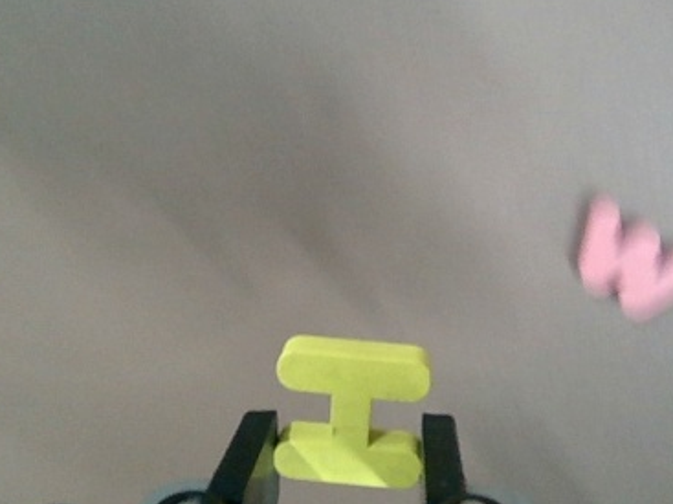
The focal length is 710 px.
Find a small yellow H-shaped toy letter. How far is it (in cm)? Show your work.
Pixel: (340, 451)
Edges: (344, 482), (356, 341)
Size in the image = sqrt((356 - 344)^2 + (482 - 341)^2) = 142 px
Real size ≈ 3.0 cm
Distance from the camera = focal length * real size / size in the image = 710 * 3.0 / 142 = 15.0 cm
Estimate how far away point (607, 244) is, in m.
0.213
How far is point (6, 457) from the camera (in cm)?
28.1
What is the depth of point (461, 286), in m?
0.232
